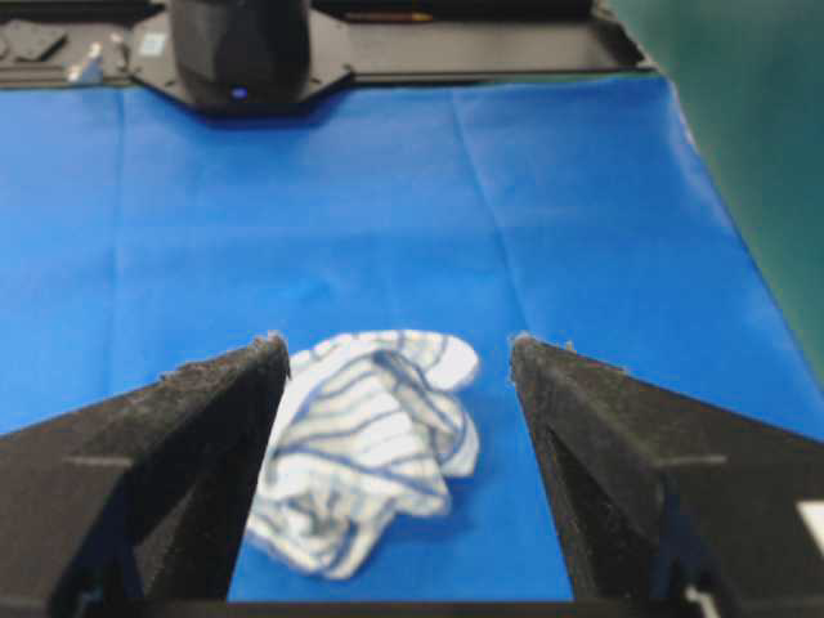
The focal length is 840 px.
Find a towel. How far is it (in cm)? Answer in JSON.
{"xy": [367, 439], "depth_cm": 44.8}
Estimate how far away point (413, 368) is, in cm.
49.3
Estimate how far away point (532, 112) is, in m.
0.78
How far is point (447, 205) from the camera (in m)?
0.67
